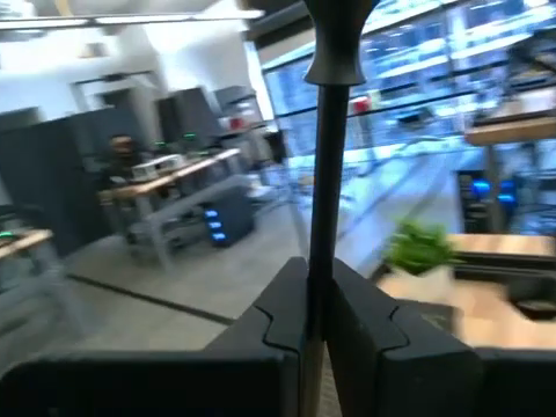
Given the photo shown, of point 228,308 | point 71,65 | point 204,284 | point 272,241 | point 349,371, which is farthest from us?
point 71,65

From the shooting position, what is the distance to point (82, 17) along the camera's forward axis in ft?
12.809

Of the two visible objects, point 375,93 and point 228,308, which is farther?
point 375,93

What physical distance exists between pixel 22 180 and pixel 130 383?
4.587 metres

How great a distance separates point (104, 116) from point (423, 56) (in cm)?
351.4

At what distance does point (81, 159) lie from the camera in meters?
4.118

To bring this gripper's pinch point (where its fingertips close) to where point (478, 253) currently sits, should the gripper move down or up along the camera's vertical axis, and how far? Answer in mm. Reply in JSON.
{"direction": "down", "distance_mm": 75}

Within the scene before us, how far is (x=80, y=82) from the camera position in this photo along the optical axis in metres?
4.087

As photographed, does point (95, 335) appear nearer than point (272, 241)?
Yes

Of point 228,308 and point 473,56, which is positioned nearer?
point 228,308

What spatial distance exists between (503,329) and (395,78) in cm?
404.9

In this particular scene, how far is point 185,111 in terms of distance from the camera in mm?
3728

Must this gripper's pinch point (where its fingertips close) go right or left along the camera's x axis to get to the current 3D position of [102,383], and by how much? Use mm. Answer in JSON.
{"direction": "left", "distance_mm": 28}

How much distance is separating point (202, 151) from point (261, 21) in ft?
6.485

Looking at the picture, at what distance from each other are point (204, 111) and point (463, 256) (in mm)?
3531

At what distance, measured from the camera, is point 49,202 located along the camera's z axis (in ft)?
13.068

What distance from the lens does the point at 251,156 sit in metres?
4.382

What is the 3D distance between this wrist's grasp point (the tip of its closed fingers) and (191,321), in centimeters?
254.5

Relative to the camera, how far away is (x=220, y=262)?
3.386m

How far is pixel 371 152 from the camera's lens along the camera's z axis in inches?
179.58

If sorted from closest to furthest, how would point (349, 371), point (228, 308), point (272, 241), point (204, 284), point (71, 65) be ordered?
point (349, 371) → point (228, 308) → point (204, 284) → point (272, 241) → point (71, 65)

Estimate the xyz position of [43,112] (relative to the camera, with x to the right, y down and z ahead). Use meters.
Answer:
(-2.437, -0.992, 3.902)

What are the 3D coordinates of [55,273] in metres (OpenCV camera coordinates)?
(-1.608, 0.473, 2.700)

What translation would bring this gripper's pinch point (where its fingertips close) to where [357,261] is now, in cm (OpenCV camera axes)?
(55.3, 35.6, 255.6)

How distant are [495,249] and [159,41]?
4.683 m

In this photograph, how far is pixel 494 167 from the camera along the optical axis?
1990mm

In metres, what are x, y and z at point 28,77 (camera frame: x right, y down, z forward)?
(-2.538, -1.336, 3.818)
